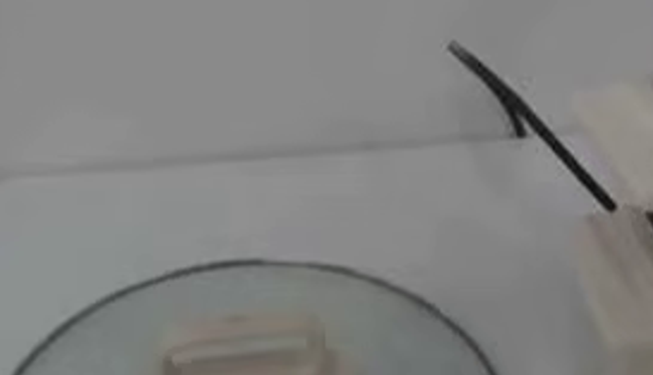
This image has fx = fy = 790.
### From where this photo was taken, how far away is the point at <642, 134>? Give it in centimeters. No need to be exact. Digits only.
27

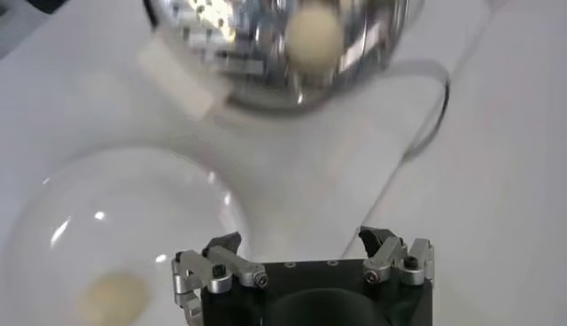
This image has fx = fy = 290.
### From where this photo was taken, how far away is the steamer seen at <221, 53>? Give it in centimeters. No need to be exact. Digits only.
34

